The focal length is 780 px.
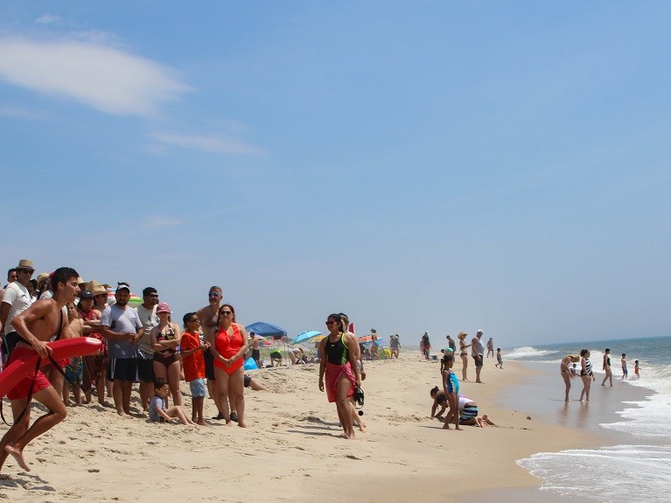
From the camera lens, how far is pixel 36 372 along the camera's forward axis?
5621 mm

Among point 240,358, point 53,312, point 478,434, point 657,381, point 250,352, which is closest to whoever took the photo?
point 53,312

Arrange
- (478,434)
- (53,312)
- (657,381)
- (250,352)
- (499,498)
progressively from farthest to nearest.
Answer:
(657,381) → (250,352) → (478,434) → (499,498) → (53,312)

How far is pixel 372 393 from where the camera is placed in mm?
17891

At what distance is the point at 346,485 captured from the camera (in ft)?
22.1

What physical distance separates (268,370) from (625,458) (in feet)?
38.8

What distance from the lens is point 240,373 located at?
9.77m

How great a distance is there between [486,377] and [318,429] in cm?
2111

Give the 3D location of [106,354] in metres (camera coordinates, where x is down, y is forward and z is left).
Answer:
(1.31, 9.88, 2.91)

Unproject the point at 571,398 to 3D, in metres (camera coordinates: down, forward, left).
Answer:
(3.77, 20.28, -6.05)

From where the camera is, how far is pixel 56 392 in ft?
19.1

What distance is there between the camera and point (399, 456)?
8802 mm

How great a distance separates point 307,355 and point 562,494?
25570 millimetres

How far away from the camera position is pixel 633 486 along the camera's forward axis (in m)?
7.58

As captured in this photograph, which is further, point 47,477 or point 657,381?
point 657,381

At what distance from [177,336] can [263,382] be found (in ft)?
23.5

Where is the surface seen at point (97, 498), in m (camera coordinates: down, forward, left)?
(1.70, 5.36, 1.64)

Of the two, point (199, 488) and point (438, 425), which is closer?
point (199, 488)

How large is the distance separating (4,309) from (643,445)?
856 cm

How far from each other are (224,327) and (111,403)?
1897 mm

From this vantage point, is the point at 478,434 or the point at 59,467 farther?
the point at 478,434

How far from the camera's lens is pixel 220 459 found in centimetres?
732

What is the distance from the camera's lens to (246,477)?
6.64 metres
